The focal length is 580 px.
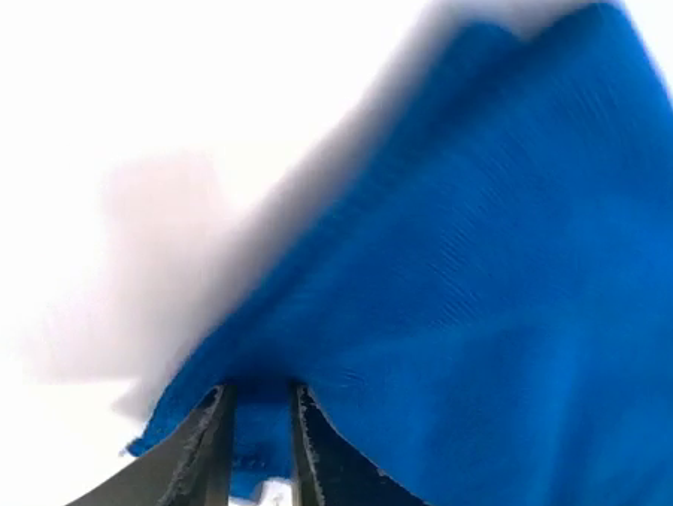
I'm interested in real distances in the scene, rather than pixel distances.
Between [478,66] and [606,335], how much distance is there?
9.4 centimetres

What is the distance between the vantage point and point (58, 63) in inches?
4.20

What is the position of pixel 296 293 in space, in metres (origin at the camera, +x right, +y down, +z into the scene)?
(-0.010, 0.010, 0.143)

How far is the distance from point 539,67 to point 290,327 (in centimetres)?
8.2

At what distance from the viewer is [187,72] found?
0.376ft

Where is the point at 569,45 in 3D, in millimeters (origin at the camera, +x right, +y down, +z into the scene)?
(50, -44, 131)

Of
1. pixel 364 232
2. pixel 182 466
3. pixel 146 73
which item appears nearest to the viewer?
pixel 182 466

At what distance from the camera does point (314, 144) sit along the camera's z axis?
0.13 meters

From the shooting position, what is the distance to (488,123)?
133 mm

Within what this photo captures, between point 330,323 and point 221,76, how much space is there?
0.213 feet

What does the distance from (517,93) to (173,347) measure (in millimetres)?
102

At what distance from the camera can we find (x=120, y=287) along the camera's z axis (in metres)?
0.13

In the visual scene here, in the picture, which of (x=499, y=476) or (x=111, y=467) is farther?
(x=499, y=476)

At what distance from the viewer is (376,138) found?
0.13m

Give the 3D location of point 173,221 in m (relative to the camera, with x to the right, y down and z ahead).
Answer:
(-0.037, -0.007, 0.130)

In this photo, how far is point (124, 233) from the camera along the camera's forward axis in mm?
128

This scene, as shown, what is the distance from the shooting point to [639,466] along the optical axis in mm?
217

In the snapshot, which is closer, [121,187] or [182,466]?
[182,466]

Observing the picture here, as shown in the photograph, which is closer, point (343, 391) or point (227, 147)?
point (227, 147)

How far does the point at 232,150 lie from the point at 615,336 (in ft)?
0.42

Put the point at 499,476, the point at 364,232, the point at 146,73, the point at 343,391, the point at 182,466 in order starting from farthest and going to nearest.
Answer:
the point at 499,476
the point at 343,391
the point at 364,232
the point at 146,73
the point at 182,466

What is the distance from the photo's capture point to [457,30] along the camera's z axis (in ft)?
0.41

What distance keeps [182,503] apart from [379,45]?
0.312ft
